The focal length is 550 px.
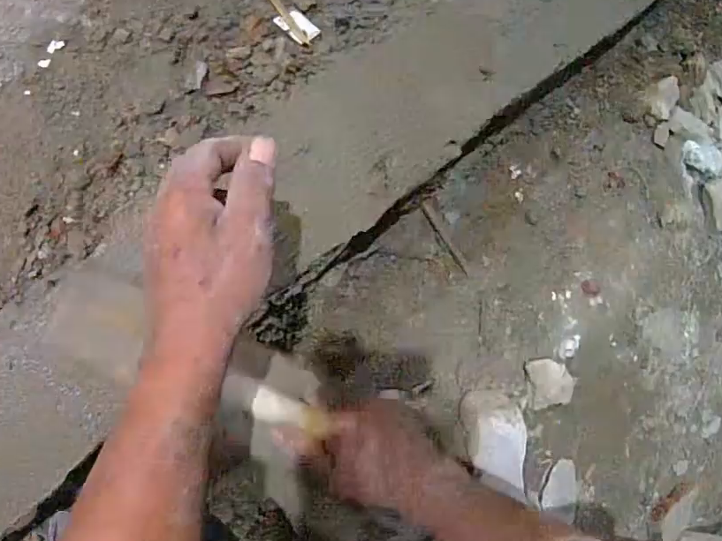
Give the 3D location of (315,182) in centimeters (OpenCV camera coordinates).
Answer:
(-4.1, -8.1, 49.7)

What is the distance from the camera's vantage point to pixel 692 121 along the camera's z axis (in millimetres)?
803

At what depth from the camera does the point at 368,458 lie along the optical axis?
37.3 centimetres

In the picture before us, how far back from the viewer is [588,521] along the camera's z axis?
0.741 m

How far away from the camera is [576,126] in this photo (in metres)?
0.728

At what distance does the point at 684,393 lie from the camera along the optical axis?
81.3 centimetres

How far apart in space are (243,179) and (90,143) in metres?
0.343

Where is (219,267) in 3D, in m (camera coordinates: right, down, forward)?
(-0.068, -0.002, 0.258)

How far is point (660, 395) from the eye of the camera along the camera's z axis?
2.599ft

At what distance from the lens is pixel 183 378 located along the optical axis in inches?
9.81

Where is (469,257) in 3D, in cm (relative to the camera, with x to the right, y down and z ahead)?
(13.5, -1.8, 67.1)

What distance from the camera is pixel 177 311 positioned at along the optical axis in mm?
254

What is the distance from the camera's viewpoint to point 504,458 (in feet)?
2.151
